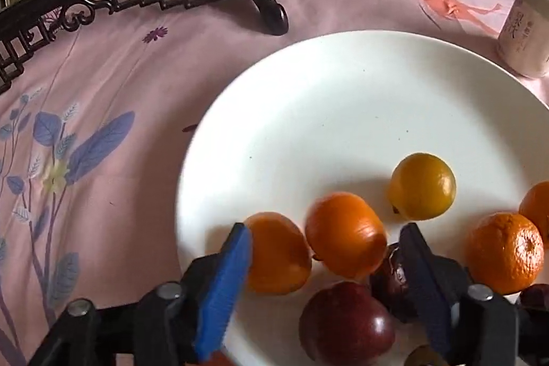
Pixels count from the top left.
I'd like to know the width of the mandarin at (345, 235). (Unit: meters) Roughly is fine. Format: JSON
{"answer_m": 0.04}
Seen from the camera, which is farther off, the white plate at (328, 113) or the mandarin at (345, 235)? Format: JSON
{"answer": "white plate"}
